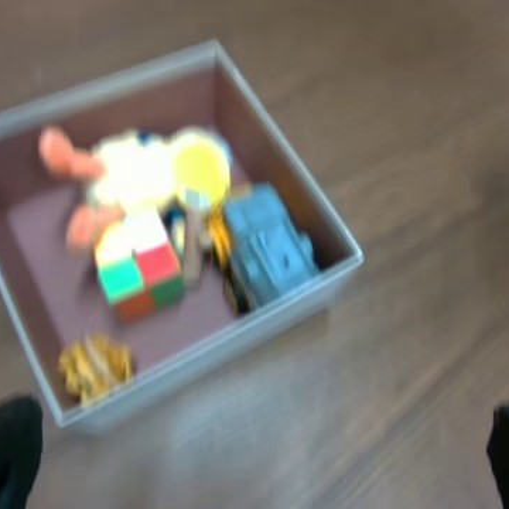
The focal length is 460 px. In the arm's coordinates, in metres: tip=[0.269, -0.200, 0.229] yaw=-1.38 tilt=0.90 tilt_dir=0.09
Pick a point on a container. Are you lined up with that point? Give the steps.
Container: at (238, 337)
Going straight down, the gripper lands at: (221, 454)
Error right in the picture ≈ 0.004 m
Error up in the picture ≈ 0.059 m
Picture right, in the arm's axes = (cos(yaw), sin(yaw)) = (cos(-1.38), sin(-1.38)) = (0.190, -0.982)
Picture up, in the arm's axes = (-sin(yaw), cos(yaw)) = (0.982, 0.190)
Move = error right × picture right + error up × picture up = 0.004 × (0.190, -0.982) + 0.059 × (0.982, 0.190) = (0.059, 0.007) m
Goal = tip + move = (0.269, -0.200) + (0.059, 0.007) = (0.328, -0.193) m
Length of the move = √(0.059² + 0.007²) = 0.059 m
Lined up (within 0.02 m)? 0.059 ≥ 0.02, so no
